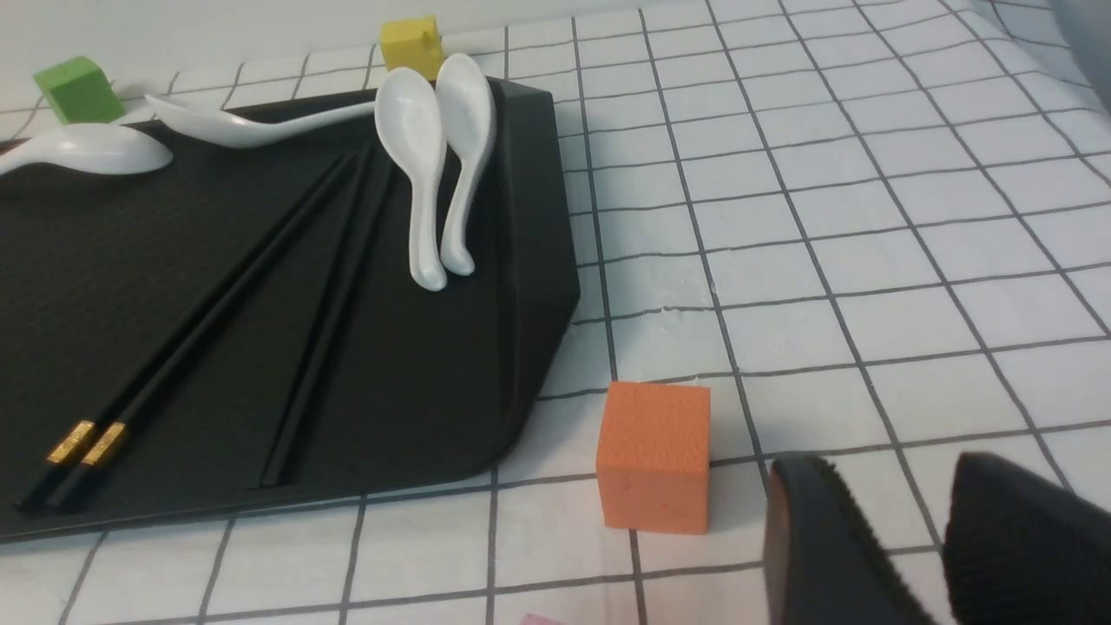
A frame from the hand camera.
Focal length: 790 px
Estimate the orange cube located at (655, 455)'s real width, not how big it looks in the image. Answer in m. A rough figure will do. Answer in JSON.
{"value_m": 0.03}

So how far away from us is the orange cube located at (655, 455) in this picture? Answer in m. A rough figure will do. Answer in JSON.
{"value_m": 0.22}

What's the real length of the orange cube located at (655, 455), longest dimension? Answer in m. A rough figure will do. Answer in JSON.
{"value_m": 0.05}

